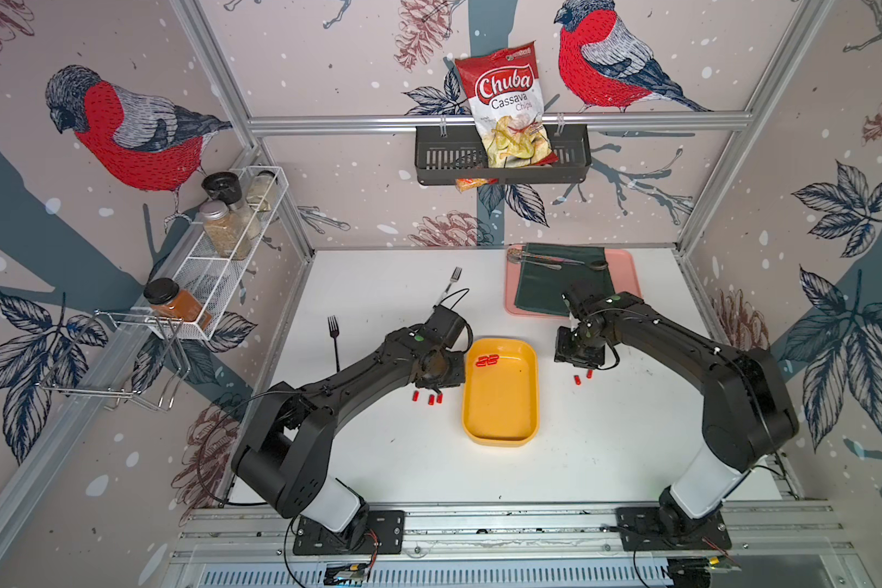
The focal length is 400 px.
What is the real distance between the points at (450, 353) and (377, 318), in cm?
34.1
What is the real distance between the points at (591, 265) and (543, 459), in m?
0.57
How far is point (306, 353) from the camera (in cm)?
100.0
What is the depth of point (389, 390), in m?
0.57
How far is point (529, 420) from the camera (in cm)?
88.1
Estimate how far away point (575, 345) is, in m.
0.79
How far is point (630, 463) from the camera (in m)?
0.83
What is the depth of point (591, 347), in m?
0.77
